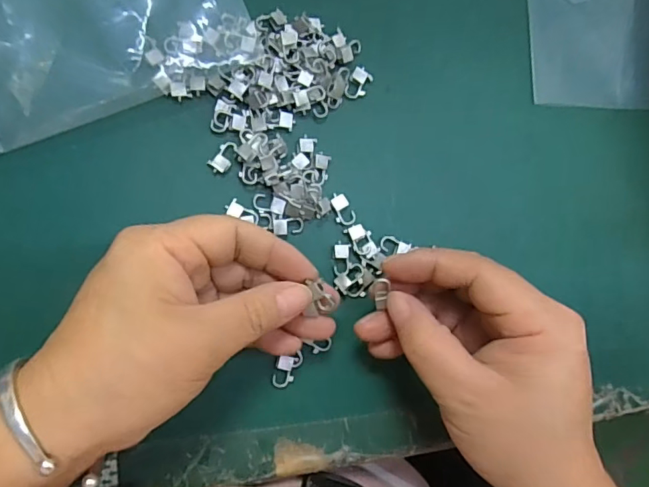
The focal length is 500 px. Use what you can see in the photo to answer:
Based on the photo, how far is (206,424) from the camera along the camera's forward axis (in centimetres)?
24.8

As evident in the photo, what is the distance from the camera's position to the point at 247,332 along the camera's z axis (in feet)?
0.645

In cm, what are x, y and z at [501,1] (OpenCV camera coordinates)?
(10.2, -14.0, 28.9)

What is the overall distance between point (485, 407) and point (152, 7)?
22.6 cm

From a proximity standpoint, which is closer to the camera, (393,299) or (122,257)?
(122,257)

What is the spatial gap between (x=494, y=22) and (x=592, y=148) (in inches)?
3.59

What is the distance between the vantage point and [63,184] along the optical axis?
24.5 cm

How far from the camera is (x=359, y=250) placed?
0.860ft

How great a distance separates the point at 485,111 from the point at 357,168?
0.275ft

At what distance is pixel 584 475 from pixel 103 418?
0.183 m

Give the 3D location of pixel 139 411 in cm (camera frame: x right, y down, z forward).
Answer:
(-6.4, 5.8, 17.3)

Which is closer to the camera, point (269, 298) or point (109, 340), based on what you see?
point (109, 340)

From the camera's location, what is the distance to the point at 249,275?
223 millimetres

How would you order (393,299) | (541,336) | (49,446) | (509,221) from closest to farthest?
(49,446) < (541,336) < (393,299) < (509,221)

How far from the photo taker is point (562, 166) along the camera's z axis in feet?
0.927

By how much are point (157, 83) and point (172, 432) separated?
0.172 metres

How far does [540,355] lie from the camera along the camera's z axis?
0.630ft

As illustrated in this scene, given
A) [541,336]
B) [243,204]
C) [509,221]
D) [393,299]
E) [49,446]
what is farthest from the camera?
[509,221]

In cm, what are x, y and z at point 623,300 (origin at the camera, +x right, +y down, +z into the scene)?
(17.4, 3.3, 29.1)

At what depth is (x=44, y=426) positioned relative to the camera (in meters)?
0.167

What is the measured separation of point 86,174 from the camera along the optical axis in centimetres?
24.7

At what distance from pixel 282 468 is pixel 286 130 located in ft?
0.569

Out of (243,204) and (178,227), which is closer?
(178,227)
